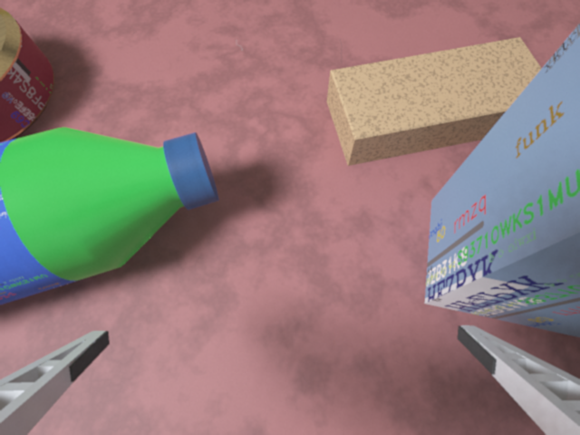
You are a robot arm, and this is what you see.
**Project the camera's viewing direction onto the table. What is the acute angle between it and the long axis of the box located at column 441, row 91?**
80 deg.

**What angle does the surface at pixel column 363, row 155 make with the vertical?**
0 deg.

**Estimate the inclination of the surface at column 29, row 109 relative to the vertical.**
0 deg.

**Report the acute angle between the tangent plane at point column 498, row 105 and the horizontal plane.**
2 deg.

